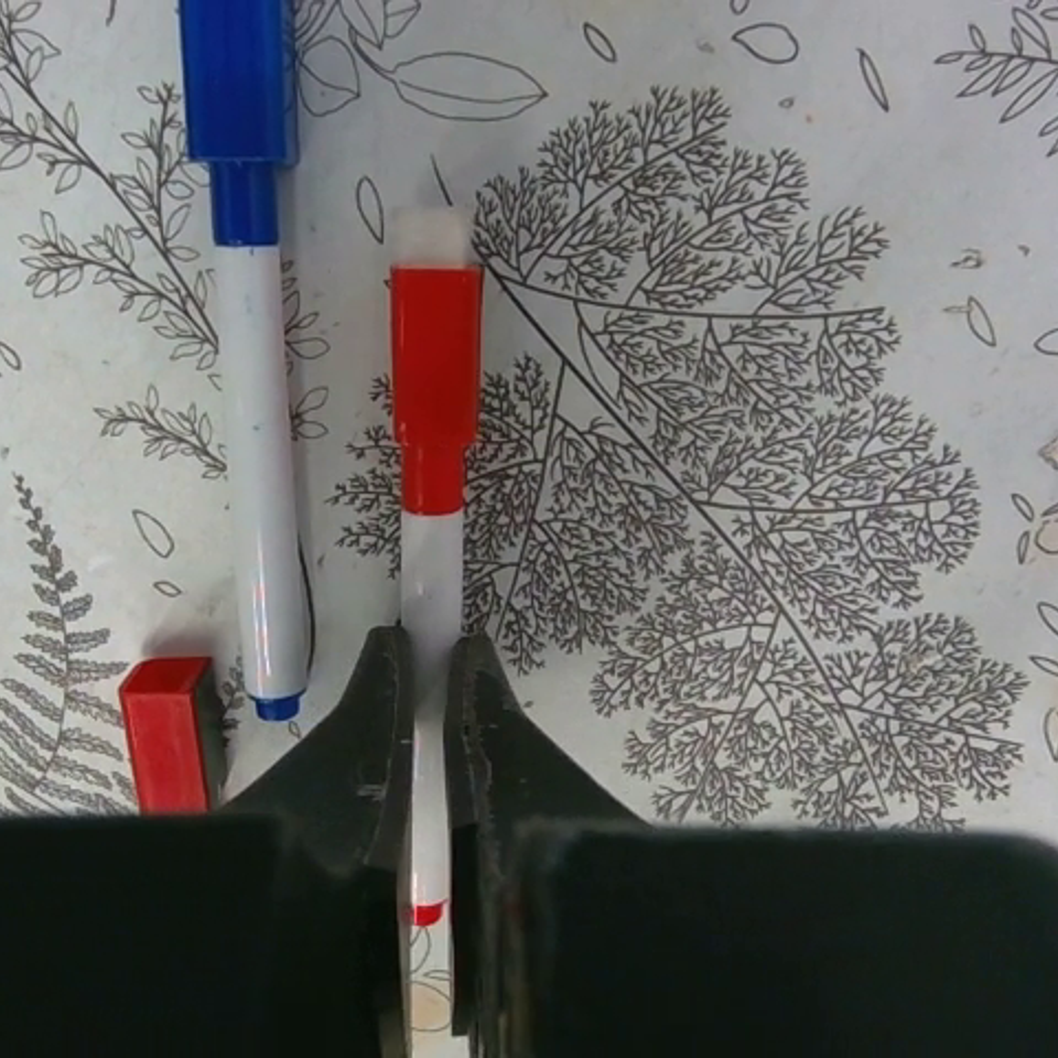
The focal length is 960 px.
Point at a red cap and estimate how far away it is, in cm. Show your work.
Pixel: (435, 292)
Opposite edges: (436, 267), (436, 514)
Apparent size = 514 - 267 = 247 px
Actual size ~ 3.3 cm
Depth = focal length * actual size / apparent size = 960 * 3.3 / 247 = 12.8 cm
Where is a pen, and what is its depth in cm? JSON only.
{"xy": [228, 67], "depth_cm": 11.8}
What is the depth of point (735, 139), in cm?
12.9
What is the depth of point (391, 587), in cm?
15.0
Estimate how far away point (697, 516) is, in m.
0.145
